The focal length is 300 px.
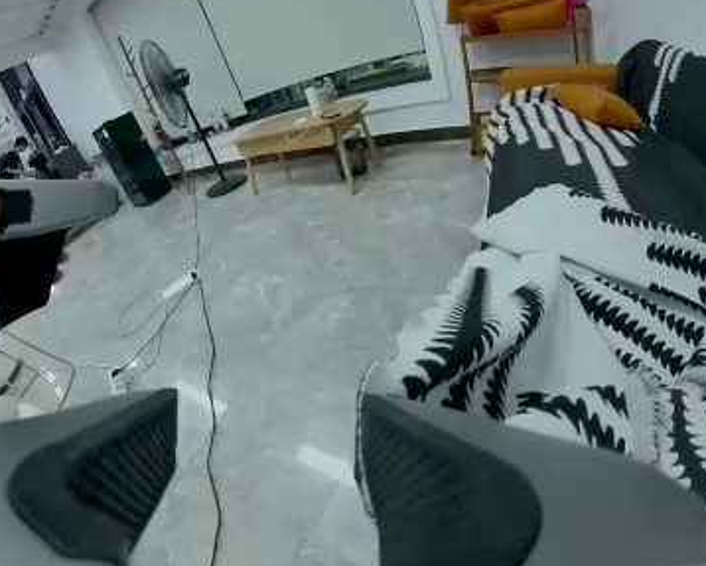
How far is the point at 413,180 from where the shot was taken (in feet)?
5.385

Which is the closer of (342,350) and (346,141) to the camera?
(342,350)

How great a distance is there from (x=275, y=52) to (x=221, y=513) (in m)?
2.739

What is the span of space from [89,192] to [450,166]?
180.5 centimetres

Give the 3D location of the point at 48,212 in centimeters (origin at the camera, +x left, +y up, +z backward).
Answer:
(16.8, 3.8, -10.7)

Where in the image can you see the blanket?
[653, 308]

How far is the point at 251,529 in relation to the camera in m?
0.574

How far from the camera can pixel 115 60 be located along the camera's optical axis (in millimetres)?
2119

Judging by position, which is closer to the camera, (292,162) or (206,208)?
(206,208)

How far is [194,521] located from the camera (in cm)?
57.6

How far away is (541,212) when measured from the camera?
2.113 ft

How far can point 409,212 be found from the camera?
1.415 meters

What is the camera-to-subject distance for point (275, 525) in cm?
58.1

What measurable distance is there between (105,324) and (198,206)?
1.285 metres

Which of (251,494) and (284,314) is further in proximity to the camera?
(284,314)

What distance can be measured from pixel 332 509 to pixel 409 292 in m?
0.690

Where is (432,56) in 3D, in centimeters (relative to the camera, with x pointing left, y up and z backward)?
(-56.8, 135.8, -157.5)

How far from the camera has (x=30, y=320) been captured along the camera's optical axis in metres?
1.325
